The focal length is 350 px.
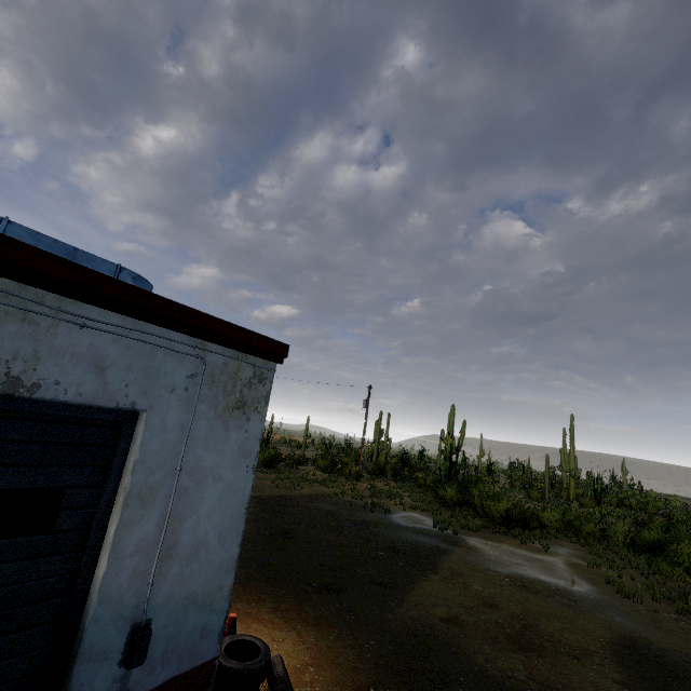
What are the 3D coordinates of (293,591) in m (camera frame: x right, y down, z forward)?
(-1.15, 5.38, 7.57)

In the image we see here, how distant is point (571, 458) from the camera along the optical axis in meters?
38.3

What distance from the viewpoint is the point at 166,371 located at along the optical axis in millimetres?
3291

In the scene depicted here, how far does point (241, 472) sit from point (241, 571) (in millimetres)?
5699

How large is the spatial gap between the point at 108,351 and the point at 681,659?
12321 mm

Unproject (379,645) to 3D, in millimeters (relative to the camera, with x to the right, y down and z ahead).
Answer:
(604, 5325, 6141)

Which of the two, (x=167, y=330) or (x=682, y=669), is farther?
(x=682, y=669)

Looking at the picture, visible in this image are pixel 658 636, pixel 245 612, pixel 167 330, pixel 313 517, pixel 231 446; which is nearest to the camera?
pixel 167 330

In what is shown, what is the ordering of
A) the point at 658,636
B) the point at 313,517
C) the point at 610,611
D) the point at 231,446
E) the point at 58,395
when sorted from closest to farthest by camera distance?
1. the point at 58,395
2. the point at 231,446
3. the point at 658,636
4. the point at 610,611
5. the point at 313,517

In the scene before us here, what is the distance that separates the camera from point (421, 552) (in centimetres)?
1233

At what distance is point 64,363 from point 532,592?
12768 millimetres

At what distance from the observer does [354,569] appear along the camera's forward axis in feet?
31.3

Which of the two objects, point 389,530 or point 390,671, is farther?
point 389,530

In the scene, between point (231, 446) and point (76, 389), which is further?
point (231, 446)

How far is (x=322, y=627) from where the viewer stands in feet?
20.7

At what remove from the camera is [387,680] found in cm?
528

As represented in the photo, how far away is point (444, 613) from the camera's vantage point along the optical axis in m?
7.84

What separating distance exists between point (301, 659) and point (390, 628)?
2.29m

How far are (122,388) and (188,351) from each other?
26.3 inches

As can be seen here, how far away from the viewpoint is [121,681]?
9.60 ft

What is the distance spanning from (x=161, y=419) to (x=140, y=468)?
0.44 meters

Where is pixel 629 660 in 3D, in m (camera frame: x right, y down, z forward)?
(5.82, 6.44, 7.07)

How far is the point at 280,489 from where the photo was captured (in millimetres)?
20125
